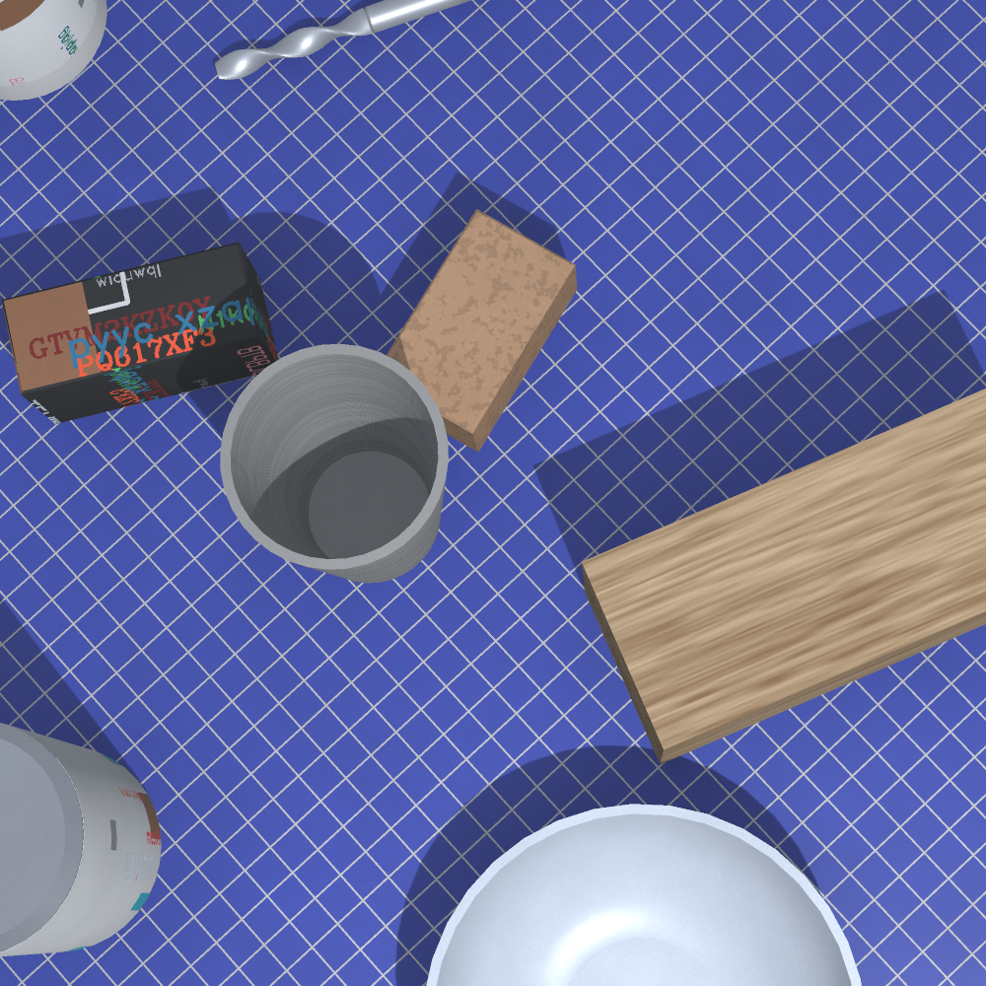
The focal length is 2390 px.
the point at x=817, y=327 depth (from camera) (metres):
0.795
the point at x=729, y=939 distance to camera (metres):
0.756
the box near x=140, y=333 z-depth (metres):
0.757
